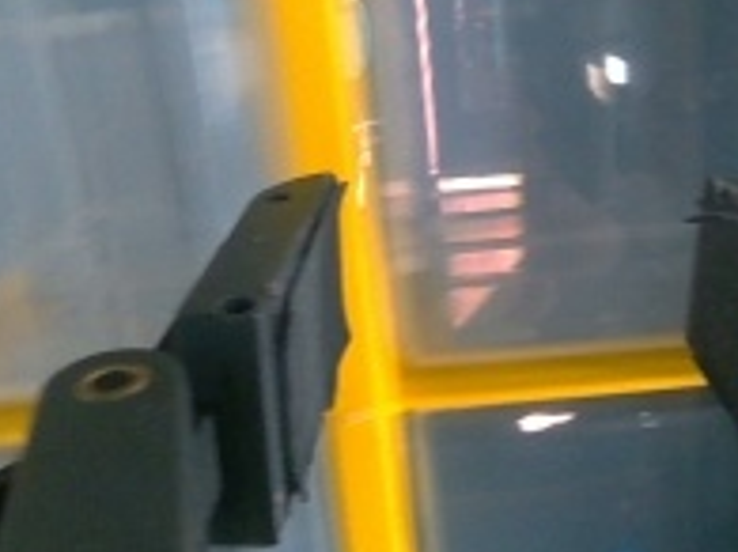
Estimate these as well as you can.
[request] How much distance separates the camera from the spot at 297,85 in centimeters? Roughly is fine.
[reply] The spot at 297,85 has a depth from the camera of 13 cm.
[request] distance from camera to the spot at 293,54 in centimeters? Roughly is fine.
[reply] The camera sees the spot at 293,54 at a depth of 13 cm.
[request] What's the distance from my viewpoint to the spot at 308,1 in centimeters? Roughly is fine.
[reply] The spot at 308,1 has a depth from the camera of 12 cm.
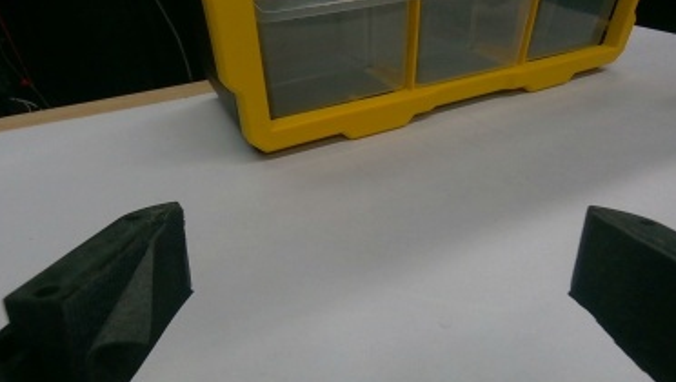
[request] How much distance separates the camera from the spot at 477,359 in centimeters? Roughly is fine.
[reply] The spot at 477,359 has a depth from the camera of 15 cm.
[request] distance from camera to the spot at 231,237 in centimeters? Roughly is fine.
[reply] The camera sees the spot at 231,237 at a depth of 22 cm.
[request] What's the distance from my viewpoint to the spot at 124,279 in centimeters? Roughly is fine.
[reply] The spot at 124,279 has a depth from the camera of 7 cm.
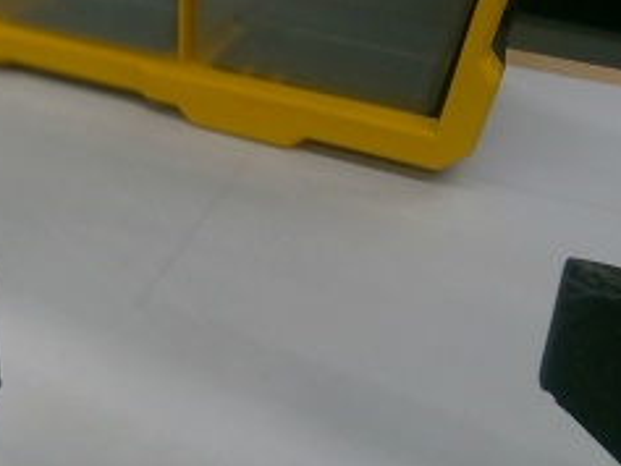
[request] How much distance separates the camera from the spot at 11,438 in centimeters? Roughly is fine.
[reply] The spot at 11,438 has a depth from the camera of 14 cm.
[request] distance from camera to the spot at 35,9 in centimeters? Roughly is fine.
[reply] The camera sees the spot at 35,9 at a depth of 27 cm.
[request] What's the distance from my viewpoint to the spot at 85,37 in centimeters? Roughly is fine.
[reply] The spot at 85,37 has a depth from the camera of 28 cm.
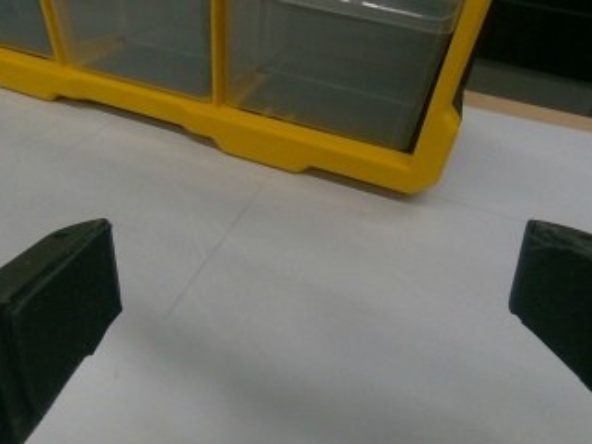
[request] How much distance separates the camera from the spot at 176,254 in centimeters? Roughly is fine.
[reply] The spot at 176,254 has a depth from the camera of 19 cm.
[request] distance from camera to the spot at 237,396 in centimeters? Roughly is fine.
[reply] The camera sees the spot at 237,396 at a depth of 14 cm.
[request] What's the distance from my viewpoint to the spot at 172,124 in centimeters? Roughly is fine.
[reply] The spot at 172,124 has a depth from the camera of 27 cm.
